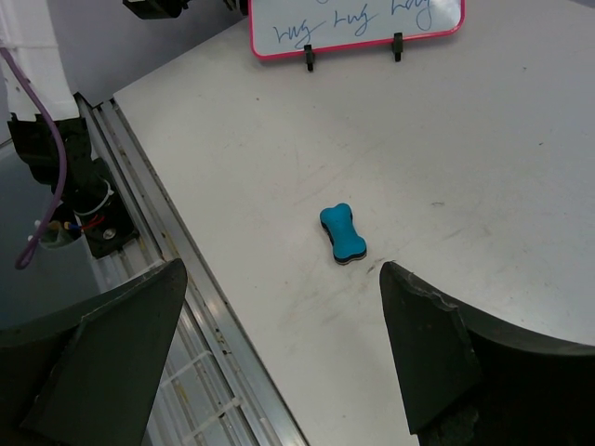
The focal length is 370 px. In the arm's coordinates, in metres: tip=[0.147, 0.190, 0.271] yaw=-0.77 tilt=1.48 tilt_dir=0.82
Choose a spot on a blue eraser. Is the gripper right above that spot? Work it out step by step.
Blue eraser: at (348, 243)
Where the gripper would land: (346, 386)
Error right in the image ≈ 0.014 m
Error up in the image ≈ 0.150 m
Image right, in the arm's axes = (cos(yaw), sin(yaw)) = (cos(-0.77), sin(-0.77)) = (0.718, -0.696)
Image up, in the arm's axes = (-sin(yaw), cos(yaw)) = (0.696, 0.718)
Move = error right × image right + error up × image up = 0.014 × (0.718, -0.696) + 0.150 × (0.696, 0.718) = (0.114, 0.098) m
Target = tip + move = (0.147, 0.190) + (0.114, 0.098) = (0.261, 0.288) m
Length of the move = √(0.114² + 0.098²) = 0.150 m
Lined up (within 0.02 m)? 0.150 ≥ 0.02, so no
